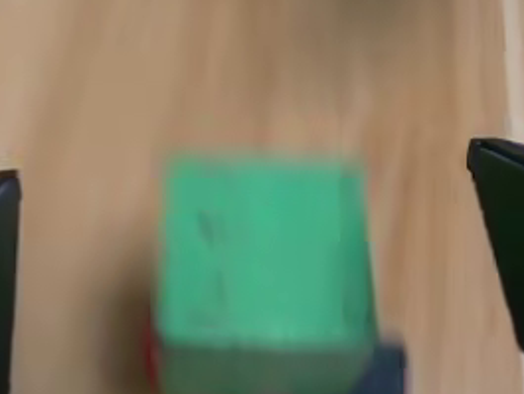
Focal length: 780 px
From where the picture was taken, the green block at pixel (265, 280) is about 6 in away.
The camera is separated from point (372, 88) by 11 in.
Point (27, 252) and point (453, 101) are 6 in apart.
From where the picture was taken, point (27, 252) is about 9 in away.
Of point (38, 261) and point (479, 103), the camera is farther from point (479, 103).
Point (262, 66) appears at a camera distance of 11 in.
